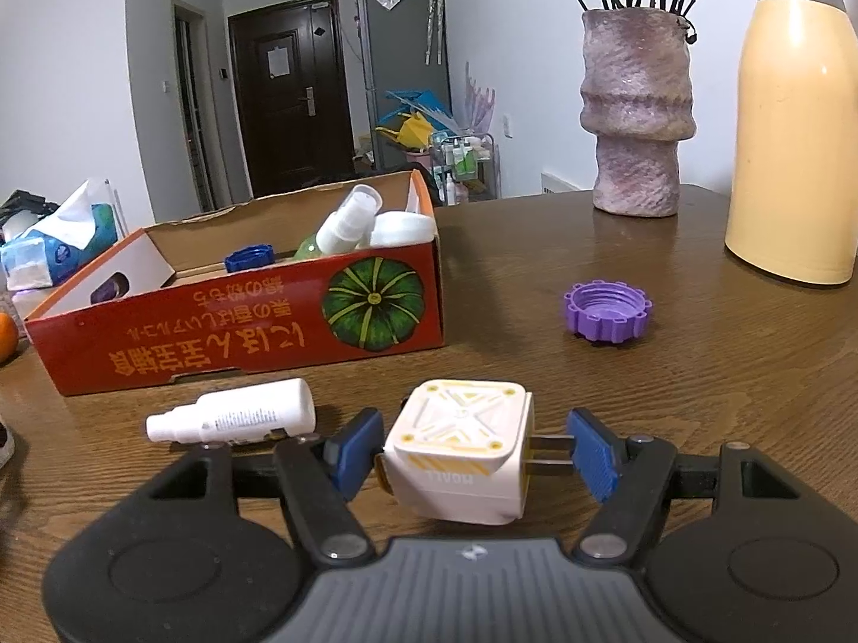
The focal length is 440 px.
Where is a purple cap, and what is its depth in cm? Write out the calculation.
Location: (607, 310)
Opposite edges: (563, 309), (649, 315)
Span in the image = √((649 − 563)² + (315 − 309)²) = 86 px
Physical span ≈ 5.2 cm
Distance from the camera = focal length × physical span ÷ span in the image = 440 × 5.2 ÷ 86 = 26.6 cm
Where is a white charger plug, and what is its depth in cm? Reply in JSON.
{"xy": [457, 454], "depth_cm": 11.0}
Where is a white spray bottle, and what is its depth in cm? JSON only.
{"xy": [238, 413], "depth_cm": 18.6}
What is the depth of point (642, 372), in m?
0.231
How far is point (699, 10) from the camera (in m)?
0.572
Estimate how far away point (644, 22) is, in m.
0.355
